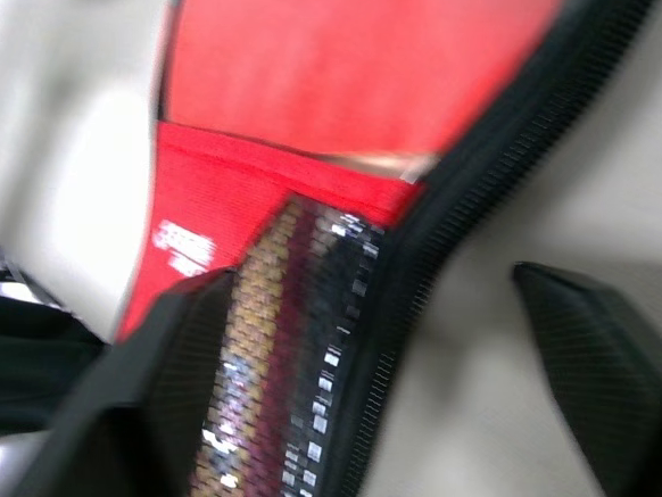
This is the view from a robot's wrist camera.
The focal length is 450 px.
the surface at [353, 432]/the surface at [130, 338] closer to camera - the surface at [130, 338]
depth to the surface at [427, 257] - 109 mm
sensor-to-surface at [175, 101] distance - 171 mm
